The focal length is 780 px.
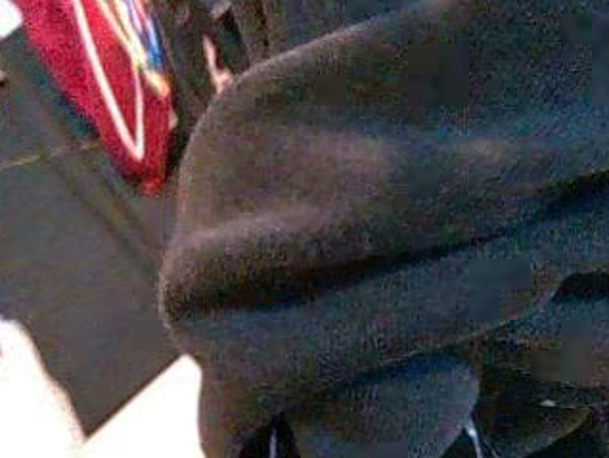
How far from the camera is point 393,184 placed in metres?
0.07

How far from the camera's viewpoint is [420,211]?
69mm

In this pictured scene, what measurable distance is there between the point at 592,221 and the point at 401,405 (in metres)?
0.02

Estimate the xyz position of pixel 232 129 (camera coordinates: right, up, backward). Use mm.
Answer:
(-7, 10, -79)

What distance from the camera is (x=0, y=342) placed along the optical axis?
3.908 ft

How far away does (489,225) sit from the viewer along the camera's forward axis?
2.74 inches

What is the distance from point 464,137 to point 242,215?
22 mm

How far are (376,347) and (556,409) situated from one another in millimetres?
37

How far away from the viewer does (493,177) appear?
0.223 feet

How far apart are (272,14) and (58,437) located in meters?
1.05

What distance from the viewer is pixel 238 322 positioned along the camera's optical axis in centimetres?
7.5

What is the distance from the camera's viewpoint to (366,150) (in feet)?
0.24

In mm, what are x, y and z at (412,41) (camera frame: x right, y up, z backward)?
(10, 17, -72)

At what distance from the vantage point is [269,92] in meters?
0.08

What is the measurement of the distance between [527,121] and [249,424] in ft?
0.13

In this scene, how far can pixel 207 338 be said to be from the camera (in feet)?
0.25

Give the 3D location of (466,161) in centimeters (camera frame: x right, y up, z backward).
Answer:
(1.4, 0.6, -6.9)
